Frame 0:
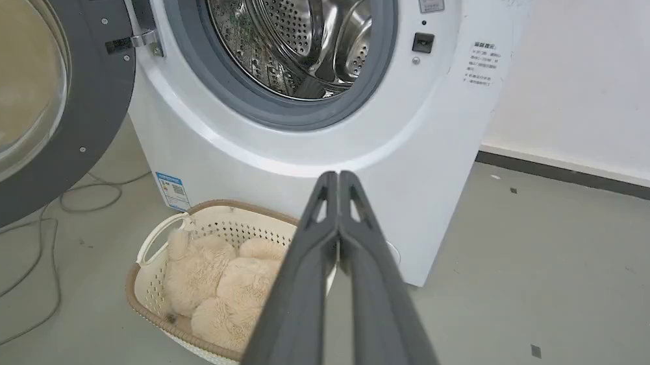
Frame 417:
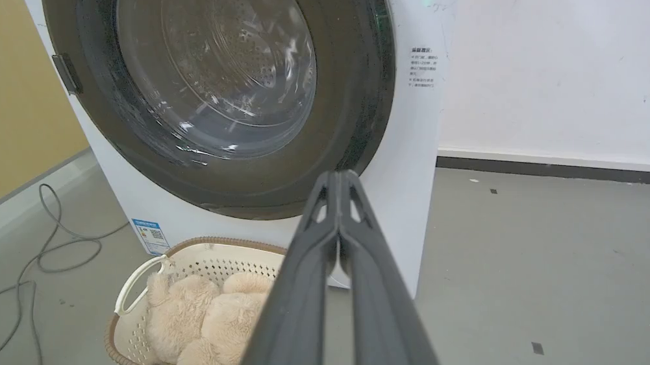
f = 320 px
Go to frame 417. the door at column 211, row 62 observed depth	0.48 m
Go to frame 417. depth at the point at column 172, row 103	0.52 m
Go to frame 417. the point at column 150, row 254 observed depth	0.80 m
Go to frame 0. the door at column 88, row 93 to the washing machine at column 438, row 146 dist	0.49 m
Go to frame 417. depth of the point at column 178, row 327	0.51 m
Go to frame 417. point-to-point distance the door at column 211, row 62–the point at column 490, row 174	0.87 m
